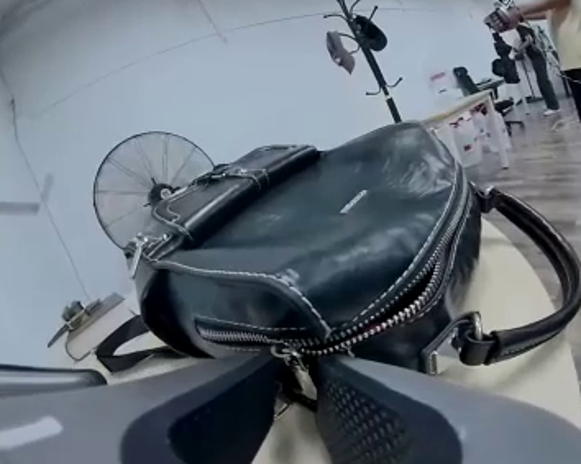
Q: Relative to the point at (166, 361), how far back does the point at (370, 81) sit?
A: 203.1 cm
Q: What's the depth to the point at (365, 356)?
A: 10.4 cm
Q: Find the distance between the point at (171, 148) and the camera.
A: 139.4 cm
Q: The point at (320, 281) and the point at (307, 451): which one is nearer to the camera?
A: the point at (320, 281)
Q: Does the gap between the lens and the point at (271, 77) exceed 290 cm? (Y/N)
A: N
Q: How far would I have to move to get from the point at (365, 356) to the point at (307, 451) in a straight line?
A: 6.5 cm
